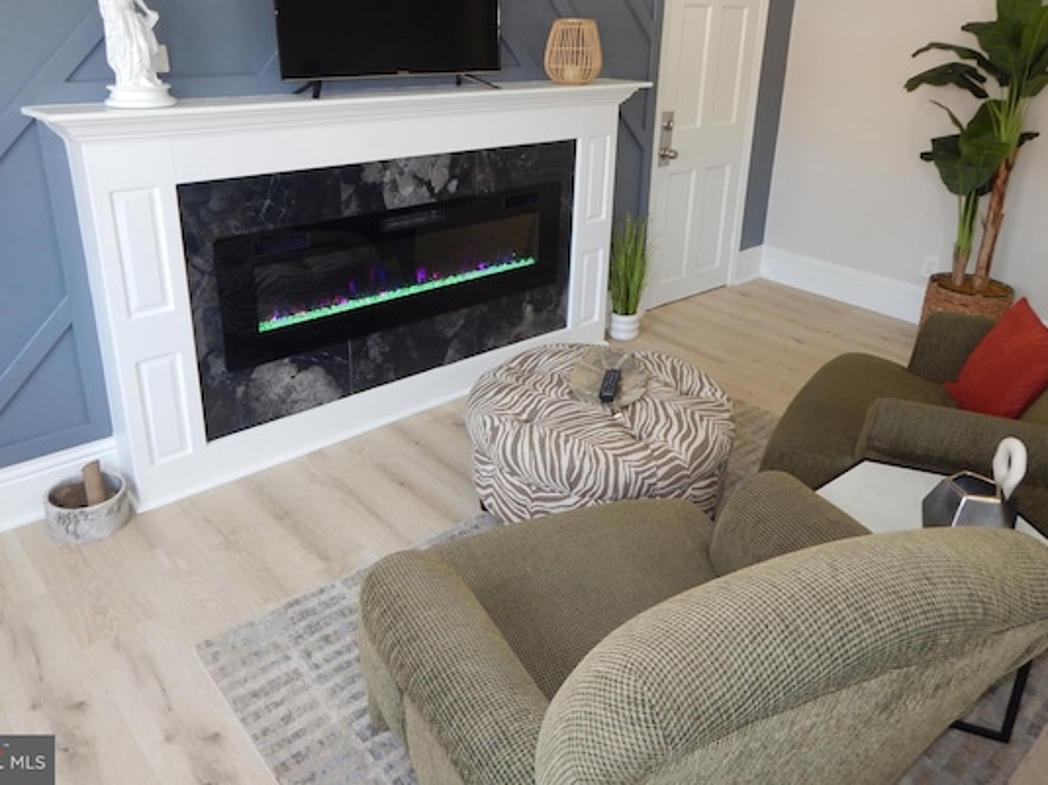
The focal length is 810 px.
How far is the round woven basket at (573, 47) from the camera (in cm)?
323.2
